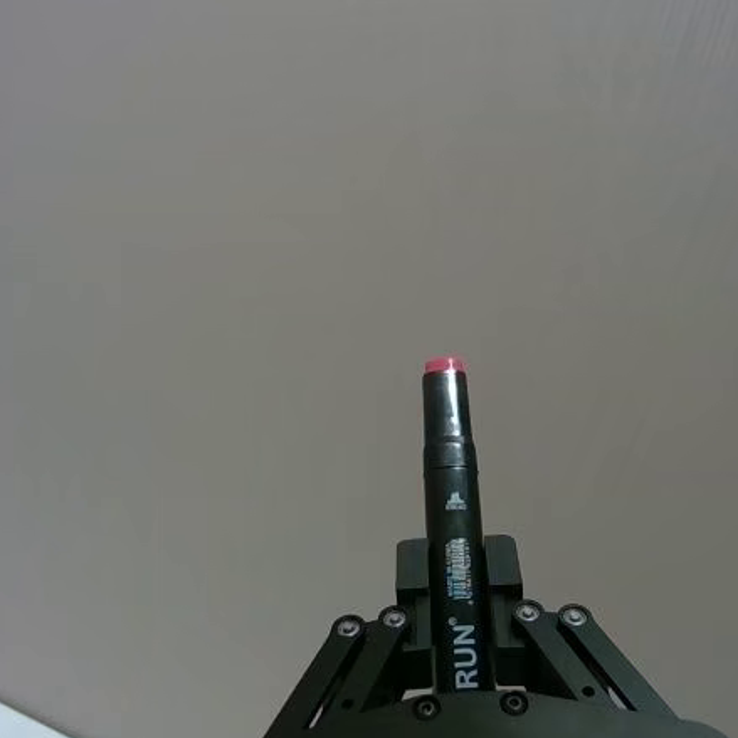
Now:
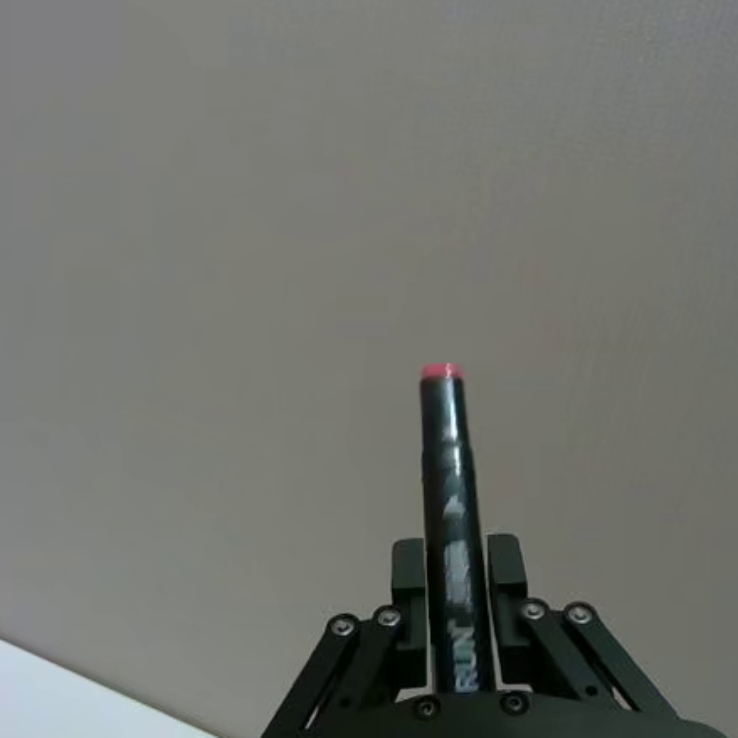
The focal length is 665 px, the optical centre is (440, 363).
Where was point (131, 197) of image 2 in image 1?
[137, 306]
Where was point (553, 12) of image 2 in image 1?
[506, 171]
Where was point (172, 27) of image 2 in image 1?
[179, 164]
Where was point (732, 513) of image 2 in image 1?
[661, 613]
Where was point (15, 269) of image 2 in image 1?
[30, 364]
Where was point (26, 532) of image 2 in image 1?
[25, 601]
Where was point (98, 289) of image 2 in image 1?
[103, 385]
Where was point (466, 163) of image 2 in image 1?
[430, 294]
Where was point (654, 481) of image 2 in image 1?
[592, 581]
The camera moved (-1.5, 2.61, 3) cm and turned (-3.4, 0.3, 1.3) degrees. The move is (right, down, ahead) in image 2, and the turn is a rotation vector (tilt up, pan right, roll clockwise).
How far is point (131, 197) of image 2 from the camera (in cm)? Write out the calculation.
Match in image 1: (137, 306)
Lens distortion: small
Corrected for the turn = (137, 306) rotated by (3.4, -0.3, -1.3) degrees = (129, 273)
Parallax in y = 273 - 197 = 76 px
Pixels from centre = 273 - 363 = -90 px
Depth = (focal length × move down - pixels from centre × move ahead) / parallax = (665 × 2.61 - (-90) × 3) / 76 = (1735.65 - (-270)) / 76 = 2005.65 / 76 = 26.4 cm
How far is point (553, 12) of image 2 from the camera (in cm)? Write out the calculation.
Match in image 1: (506, 171)
Lens distortion: small
Corrected for the turn = (506, 171) rotated by (3.4, -0.3, -1.3) degrees = (499, 126)
Parallax in y = 126 - 12 = 114 px
Pixels from centre = 126 - 363 = -237 px
Depth = (focal length × move down - pixels from centre × move ahead) / parallax = (665 × 2.61 - (-237) × 3) / 114 = (1735.65 - (-711)) / 114 = 2446.65 / 114 = 21.5 cm
